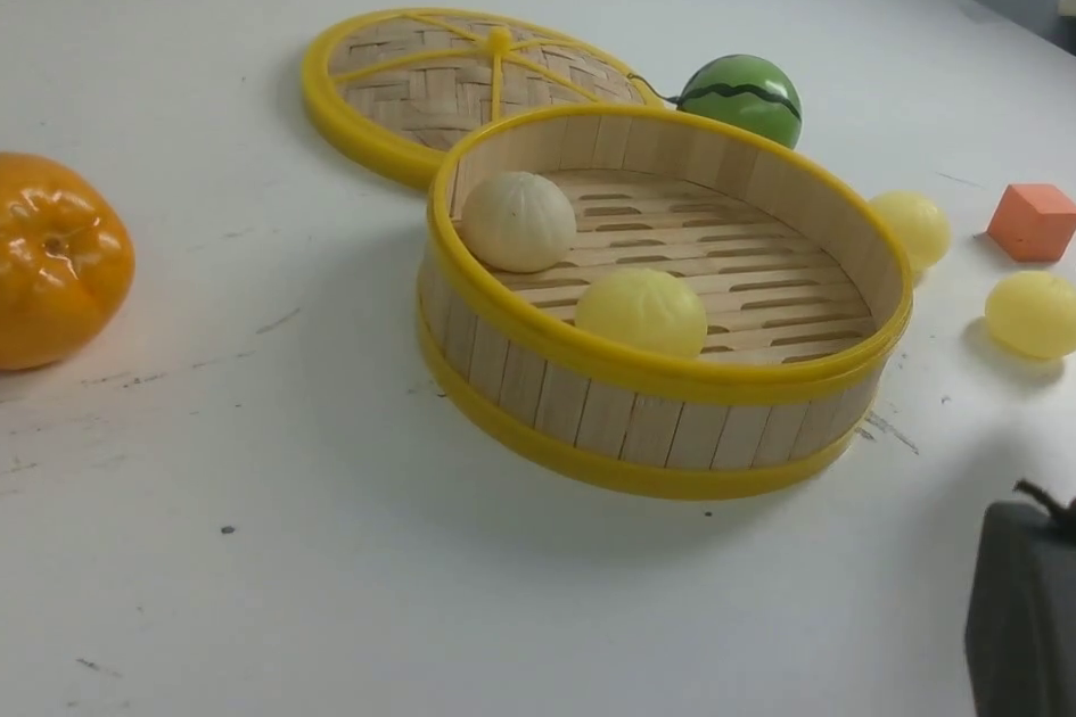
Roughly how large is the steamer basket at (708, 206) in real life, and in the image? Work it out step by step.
Physical size ≈ 19.0 cm
Edges: (427, 245), (885, 360)
Size in the image = √((885 - 427)² + (360 - 245)²) = 472 px
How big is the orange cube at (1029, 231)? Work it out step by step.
Physical size ≈ 5.2 cm
Edges: (1015, 260), (1053, 185)
Size in the image = √((1053 - 1015)² + (260 - 185)²) = 84 px
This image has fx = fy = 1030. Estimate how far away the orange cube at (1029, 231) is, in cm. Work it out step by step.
Distance = focal length · physical size / size in the image = 1030 · 5.2 / 84 = 63.8 cm
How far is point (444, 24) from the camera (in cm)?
65.0
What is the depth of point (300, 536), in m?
0.357
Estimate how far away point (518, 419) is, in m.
0.404
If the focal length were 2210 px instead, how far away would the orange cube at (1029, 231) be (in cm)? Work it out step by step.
Distance = focal length · physical size / size in the image = 2210 · 5.2 / 84 = 136.8 cm
